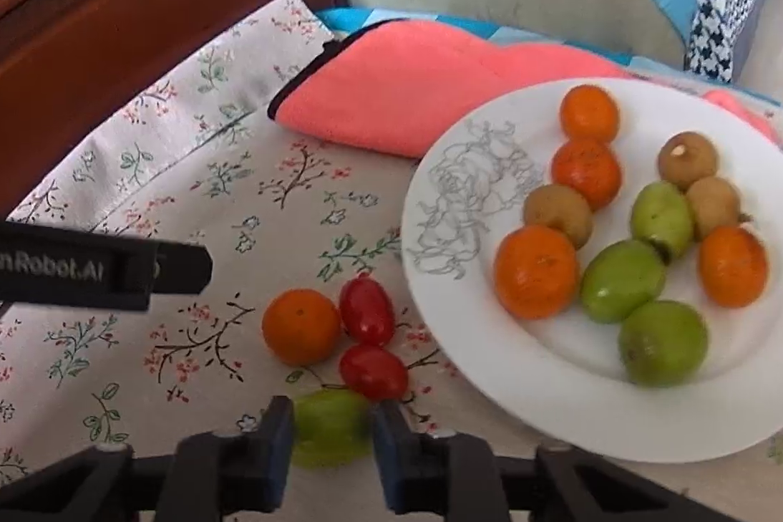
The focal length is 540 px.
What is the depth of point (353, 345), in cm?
21.4
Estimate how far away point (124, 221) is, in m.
0.318
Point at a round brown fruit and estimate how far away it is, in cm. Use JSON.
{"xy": [562, 208], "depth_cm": 19.0}
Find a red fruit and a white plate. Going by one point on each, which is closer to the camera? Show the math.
Red fruit: pixel (363, 302), depth: about 20.7 cm
White plate: pixel (554, 373), depth: about 17.2 cm
Depths: 17.2 < 20.7
Closer to the camera: white plate
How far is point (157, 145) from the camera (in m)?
0.350
